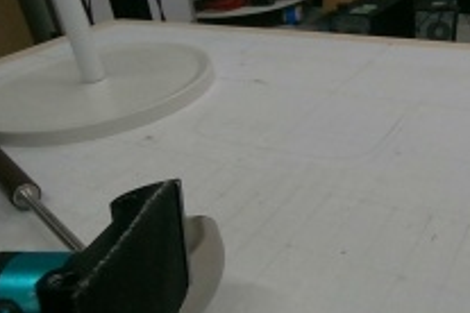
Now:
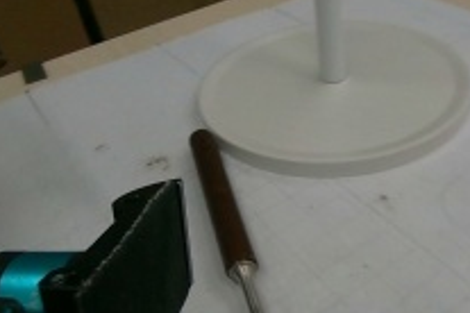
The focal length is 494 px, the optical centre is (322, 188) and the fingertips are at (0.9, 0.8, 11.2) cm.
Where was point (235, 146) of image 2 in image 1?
[8, 133]
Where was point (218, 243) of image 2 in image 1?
out of view
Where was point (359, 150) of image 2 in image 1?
[122, 112]
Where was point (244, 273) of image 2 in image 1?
[26, 194]
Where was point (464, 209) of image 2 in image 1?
[213, 129]
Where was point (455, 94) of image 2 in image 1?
[198, 69]
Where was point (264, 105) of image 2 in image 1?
[32, 106]
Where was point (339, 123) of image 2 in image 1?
[102, 103]
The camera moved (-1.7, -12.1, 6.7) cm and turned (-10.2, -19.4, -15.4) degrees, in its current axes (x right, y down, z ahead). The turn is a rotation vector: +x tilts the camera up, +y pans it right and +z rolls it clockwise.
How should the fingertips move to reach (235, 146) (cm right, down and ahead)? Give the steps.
Match in image 1: (8, 133)
Lens distortion: small
With the camera's turn undone = (8, 133) rotated by (10.2, 19.4, 15.4) degrees = (231, 1)
Disparity in y = 1 − 146 = -145 px
Pixels from centre = 1 − 188 = -187 px
Depth = (focal length × move down − pixels from centre × move ahead) / disparity = (494 × (-12.1) − (-187) × 6.7) / (-145) = (-5977.4 − (-1252.9)) / (-145) = -4724.5 / (-145) = 32.6 cm
Right of the camera = (x − centre x) × depth / focal length = (235 − 322) × 32.6 / 494 = -5.7 cm
Down from the camera = (y − centre y) × depth / focal length = (146 − 188) × 32.6 / 494 = -2.8 cm
Offset = (right, down, depth) − fingertips = (-5.7, -2.8, 32.6) − (0.9, 0.8, 11.2) = (-6.6, -3.6, 21.4) cm
Between the fingers? no
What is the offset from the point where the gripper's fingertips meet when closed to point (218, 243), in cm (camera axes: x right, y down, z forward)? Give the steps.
Match in image 1: out of view, so can't triangulate
Depth ≈ 26.5 cm
Right of the camera = (x − centre x) × depth / focal length = (218 − 322) × 26.5 / 494 = -5.6 cm
Down from the camera = (y − centre y) × depth / focal length = (243 − 188) × 26.5 / 494 = 3.0 cm
Offset = (right, down, depth) − fingertips = (-5.6, 3.0, 26.5) − (0.9, 0.8, 11.2) = (-6.5, 2.2, 15.3) cm
Between the fingers? no
